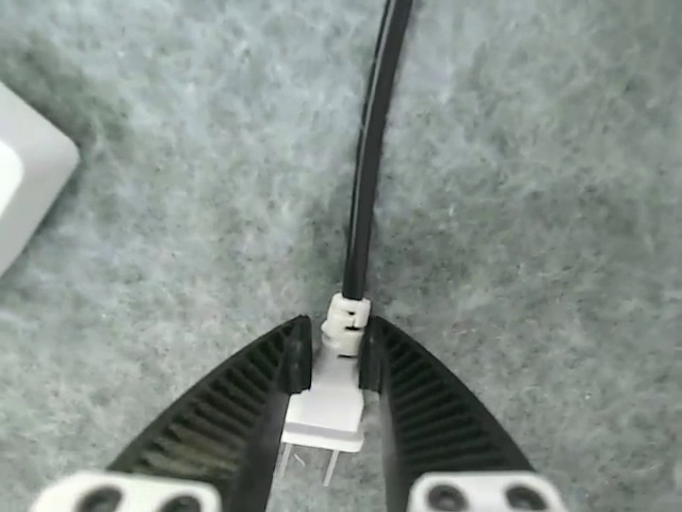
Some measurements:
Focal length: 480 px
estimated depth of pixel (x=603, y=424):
14.1 centimetres
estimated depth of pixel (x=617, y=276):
12.6 centimetres
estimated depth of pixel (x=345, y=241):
12.3 centimetres
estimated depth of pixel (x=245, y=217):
12.0 centimetres
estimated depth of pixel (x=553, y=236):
12.3 centimetres
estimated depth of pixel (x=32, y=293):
12.6 centimetres
